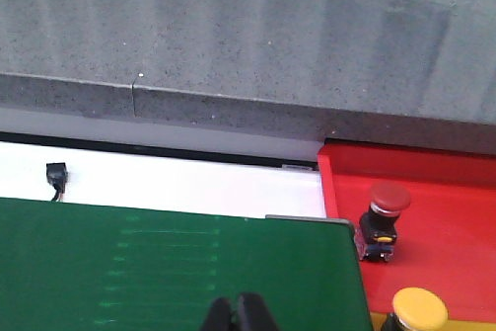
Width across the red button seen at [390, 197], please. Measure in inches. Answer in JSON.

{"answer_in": 1.4}

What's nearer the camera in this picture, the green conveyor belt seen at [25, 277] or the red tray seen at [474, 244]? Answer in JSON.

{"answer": "green conveyor belt"}

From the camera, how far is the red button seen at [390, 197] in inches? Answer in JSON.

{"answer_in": 17.6}

